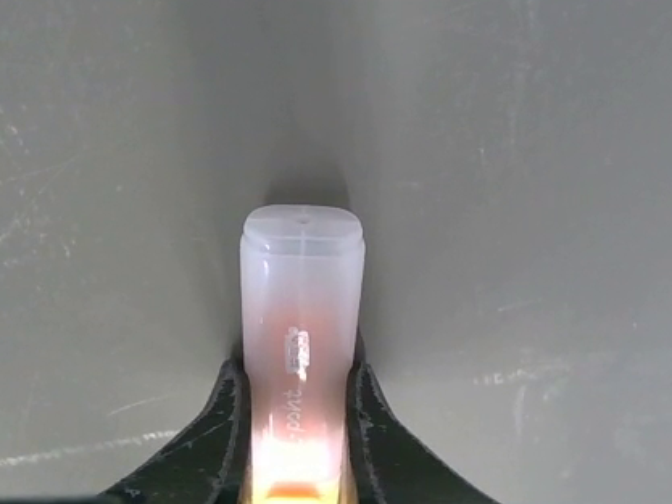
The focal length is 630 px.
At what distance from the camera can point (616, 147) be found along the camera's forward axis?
0.387 ft

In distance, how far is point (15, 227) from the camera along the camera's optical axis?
0.124m

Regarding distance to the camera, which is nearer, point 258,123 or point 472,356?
point 258,123

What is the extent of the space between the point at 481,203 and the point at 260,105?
0.151 feet

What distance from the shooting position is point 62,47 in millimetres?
105

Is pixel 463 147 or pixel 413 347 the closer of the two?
pixel 463 147

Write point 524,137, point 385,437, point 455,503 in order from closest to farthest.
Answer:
1. point 455,503
2. point 385,437
3. point 524,137

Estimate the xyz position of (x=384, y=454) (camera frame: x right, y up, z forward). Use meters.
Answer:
(0.007, -0.029, 0.089)

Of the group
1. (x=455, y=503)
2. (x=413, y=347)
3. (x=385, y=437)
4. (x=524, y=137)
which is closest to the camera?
(x=455, y=503)

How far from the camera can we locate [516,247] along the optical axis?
13.0cm

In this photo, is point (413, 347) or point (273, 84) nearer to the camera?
point (273, 84)

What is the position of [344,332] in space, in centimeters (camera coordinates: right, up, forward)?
(0.2, -1.7, 13.0)

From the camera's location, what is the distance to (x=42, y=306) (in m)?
0.136

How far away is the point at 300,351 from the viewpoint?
0.129 metres

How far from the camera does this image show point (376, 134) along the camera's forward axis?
0.115 m

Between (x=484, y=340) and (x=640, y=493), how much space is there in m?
0.083

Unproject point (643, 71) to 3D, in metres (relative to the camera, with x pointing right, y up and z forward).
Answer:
(0.053, 0.031, 0.110)

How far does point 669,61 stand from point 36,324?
0.446 feet

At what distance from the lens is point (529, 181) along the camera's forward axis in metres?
0.122

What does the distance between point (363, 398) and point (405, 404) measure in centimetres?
4.5

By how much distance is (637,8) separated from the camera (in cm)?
10.4

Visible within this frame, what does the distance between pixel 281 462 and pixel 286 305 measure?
0.133 ft

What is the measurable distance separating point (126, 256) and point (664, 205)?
10.8 cm
